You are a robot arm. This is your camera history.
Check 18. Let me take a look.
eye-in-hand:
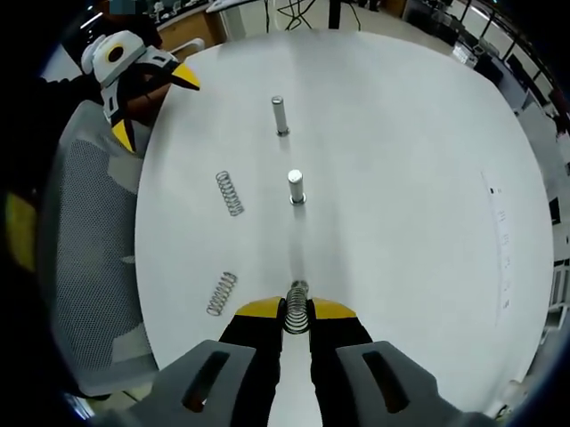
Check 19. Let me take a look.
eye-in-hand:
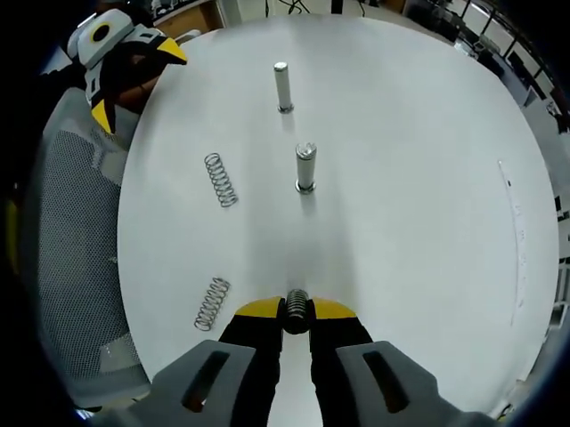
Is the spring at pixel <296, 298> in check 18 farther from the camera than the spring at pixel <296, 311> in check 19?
Yes.
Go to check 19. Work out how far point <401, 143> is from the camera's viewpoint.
~16.2 cm.
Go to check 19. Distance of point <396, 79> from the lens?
~18.3 cm.
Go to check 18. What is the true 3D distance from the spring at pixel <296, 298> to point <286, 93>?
~26.6 cm.
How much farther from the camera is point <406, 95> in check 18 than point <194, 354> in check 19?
18.3 cm.
